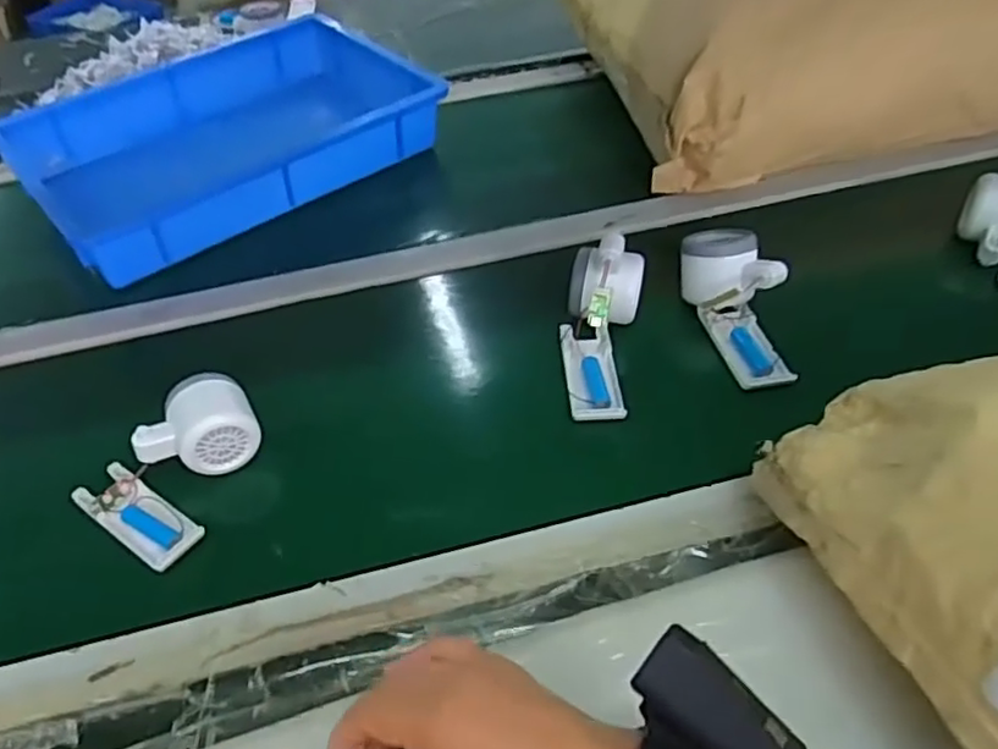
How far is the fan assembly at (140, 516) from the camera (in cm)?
52.0
